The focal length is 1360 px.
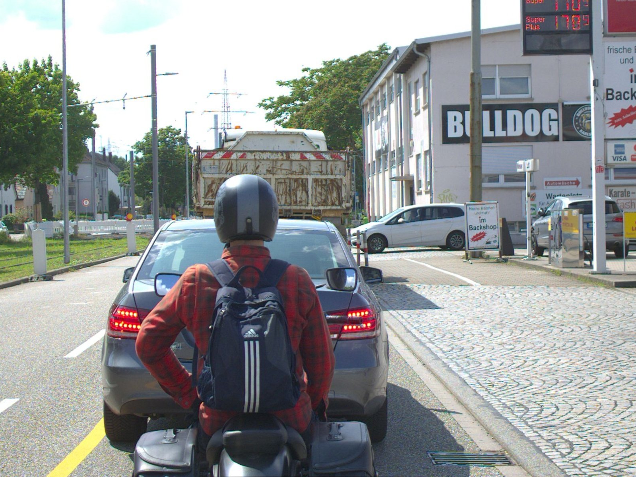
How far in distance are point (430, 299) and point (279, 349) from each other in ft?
58.6

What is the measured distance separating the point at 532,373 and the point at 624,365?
90cm

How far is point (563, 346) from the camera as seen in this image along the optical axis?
14.5 m

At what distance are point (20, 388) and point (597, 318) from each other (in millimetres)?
8570

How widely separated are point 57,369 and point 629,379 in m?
5.34

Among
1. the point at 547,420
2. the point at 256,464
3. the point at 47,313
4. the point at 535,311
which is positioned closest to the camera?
the point at 256,464

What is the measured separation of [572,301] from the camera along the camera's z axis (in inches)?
817

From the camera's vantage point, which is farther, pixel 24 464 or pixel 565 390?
pixel 565 390

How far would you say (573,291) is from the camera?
22.4 meters

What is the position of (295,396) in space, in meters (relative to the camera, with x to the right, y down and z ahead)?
(-0.08, 0.54, 4.65)

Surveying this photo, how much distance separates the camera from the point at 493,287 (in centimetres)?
2439

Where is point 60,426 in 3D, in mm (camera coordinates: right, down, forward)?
(-1854, 1348, 9788)

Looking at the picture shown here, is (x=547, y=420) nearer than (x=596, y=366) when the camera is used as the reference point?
Yes

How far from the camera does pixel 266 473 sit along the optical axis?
4512mm

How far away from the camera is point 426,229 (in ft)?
152

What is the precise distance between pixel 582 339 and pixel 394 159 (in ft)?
188

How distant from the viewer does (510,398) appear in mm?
10964

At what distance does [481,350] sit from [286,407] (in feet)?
33.1

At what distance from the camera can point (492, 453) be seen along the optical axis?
8.83 metres

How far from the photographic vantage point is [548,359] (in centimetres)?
1343

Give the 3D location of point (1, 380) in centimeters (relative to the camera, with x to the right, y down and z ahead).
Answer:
(-288, 128, 1237)

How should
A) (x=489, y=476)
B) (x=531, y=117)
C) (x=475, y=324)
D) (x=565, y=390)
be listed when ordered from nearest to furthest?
(x=489, y=476)
(x=565, y=390)
(x=475, y=324)
(x=531, y=117)

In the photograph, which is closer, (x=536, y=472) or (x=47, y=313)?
(x=536, y=472)
